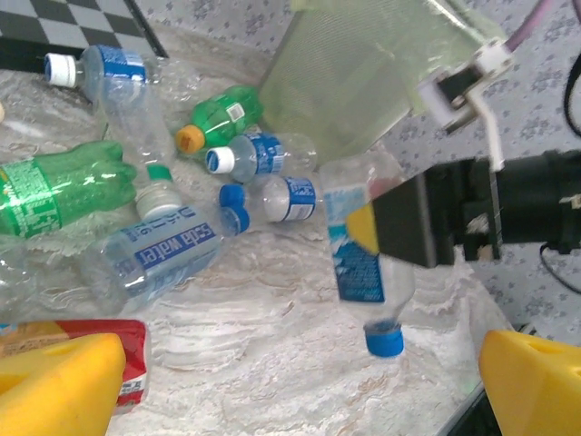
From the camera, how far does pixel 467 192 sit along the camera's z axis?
0.686 feet

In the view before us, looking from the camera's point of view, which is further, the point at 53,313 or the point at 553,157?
the point at 53,313

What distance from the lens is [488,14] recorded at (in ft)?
2.311

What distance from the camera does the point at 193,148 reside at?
0.413m

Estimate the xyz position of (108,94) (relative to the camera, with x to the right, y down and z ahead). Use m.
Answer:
(-0.193, -0.129, 0.365)

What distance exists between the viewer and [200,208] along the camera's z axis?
13.22 inches

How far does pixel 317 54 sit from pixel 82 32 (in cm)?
27.9

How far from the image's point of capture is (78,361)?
0.076 m

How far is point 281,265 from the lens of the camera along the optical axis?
16.79 inches

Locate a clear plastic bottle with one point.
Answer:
(368,263)

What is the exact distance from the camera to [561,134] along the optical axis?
0.642 meters

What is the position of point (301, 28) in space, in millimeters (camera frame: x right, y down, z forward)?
(9, -253, 471)

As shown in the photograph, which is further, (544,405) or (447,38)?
(447,38)

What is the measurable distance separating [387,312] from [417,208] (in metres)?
0.093

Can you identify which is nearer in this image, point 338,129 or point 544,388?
point 544,388

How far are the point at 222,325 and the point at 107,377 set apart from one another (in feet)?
0.865

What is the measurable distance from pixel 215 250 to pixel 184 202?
103 millimetres

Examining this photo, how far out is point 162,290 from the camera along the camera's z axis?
29.9cm
